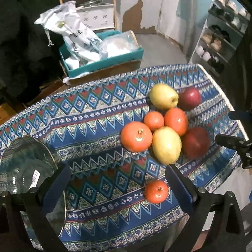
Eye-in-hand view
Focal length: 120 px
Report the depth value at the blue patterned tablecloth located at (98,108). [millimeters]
290 millimeters
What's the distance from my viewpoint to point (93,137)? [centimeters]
25.3 centimeters
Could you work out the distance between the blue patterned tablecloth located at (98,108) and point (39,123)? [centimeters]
17.0 centimeters
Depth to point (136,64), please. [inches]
20.6 inches
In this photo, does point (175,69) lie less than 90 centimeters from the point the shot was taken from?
yes
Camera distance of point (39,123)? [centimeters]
25.7 centimeters
